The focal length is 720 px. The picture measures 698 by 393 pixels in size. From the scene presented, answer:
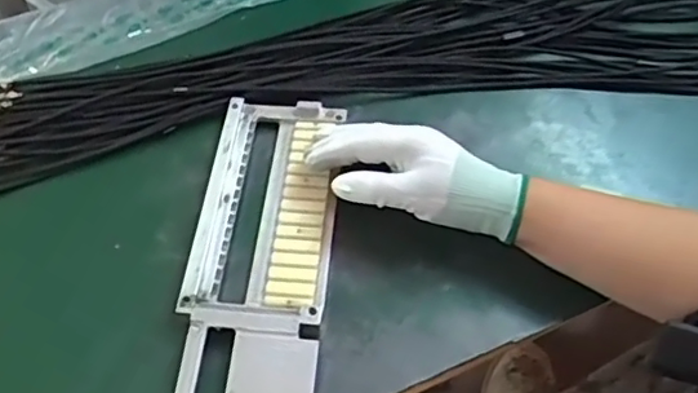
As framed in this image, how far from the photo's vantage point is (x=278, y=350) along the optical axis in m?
0.471

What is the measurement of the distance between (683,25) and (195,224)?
0.478 metres

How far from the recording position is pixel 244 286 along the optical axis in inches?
20.14

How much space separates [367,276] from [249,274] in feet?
0.279

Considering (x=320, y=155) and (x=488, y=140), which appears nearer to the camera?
(x=320, y=155)

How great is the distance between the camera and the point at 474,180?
0.503m

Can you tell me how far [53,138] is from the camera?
585 millimetres

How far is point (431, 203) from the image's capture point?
495 millimetres

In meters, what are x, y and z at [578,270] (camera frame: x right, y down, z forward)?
(0.157, 0.051, 0.503)

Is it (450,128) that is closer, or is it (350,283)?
(350,283)

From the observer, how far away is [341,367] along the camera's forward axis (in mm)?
480

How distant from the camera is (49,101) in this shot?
605 mm

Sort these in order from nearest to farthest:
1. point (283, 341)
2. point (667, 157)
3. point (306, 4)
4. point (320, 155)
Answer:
point (283, 341), point (320, 155), point (667, 157), point (306, 4)

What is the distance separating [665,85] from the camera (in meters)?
0.632

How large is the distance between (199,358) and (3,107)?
299 millimetres

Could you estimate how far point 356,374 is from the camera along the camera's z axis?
47.7cm

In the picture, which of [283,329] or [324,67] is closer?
[283,329]

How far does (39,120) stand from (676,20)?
580 millimetres

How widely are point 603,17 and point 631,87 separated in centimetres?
8.6

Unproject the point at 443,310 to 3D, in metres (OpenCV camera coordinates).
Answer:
(0.064, 0.078, 0.500)

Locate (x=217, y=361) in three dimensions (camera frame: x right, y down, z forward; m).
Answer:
(-0.087, 0.108, 0.472)

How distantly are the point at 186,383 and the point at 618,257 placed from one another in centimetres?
29.9

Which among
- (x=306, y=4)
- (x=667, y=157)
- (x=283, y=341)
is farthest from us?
(x=306, y=4)
